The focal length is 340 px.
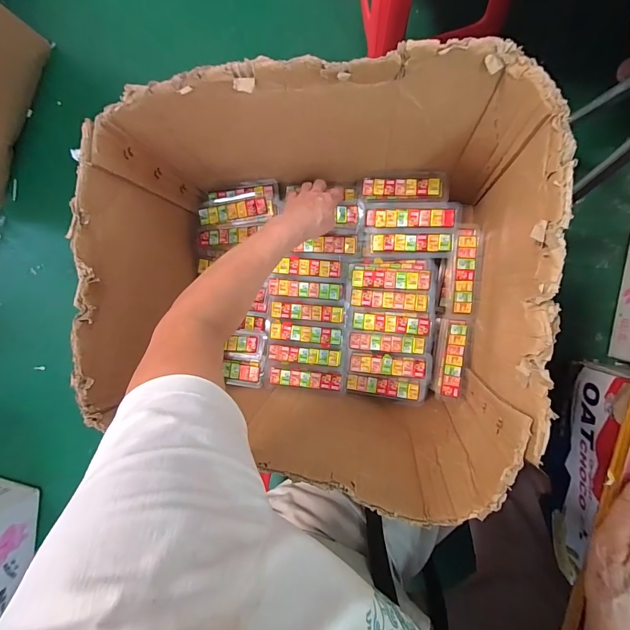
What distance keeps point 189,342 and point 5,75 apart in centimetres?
130.0

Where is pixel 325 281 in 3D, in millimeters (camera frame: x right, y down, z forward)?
(18, -57, 566)

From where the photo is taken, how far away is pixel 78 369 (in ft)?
1.246

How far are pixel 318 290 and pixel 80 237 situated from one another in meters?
0.334

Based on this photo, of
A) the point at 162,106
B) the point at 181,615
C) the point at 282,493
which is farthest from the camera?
the point at 282,493

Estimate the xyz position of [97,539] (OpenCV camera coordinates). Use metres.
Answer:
(-0.100, 0.103, 0.154)

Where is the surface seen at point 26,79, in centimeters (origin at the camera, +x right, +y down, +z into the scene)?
(-91.8, -74.8, 106.7)

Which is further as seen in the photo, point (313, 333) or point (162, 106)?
point (313, 333)

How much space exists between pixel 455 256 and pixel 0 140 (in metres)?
1.422

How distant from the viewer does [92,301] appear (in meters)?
0.398

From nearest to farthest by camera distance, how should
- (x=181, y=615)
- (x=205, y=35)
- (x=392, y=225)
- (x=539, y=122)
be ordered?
(x=181, y=615) < (x=539, y=122) < (x=392, y=225) < (x=205, y=35)

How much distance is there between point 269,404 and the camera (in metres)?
0.514

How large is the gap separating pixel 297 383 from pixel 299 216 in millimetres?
276

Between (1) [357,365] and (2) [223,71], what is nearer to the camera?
(2) [223,71]

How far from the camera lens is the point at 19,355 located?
1.316 m

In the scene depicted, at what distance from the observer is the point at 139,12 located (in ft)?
3.446

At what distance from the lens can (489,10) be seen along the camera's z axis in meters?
0.758

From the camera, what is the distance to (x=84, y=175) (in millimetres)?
373

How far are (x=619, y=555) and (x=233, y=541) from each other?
11.27 inches

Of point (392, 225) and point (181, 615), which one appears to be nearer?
point (181, 615)

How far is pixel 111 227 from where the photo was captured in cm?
41.9

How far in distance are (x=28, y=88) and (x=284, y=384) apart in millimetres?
1328

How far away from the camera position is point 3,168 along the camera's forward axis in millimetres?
1120
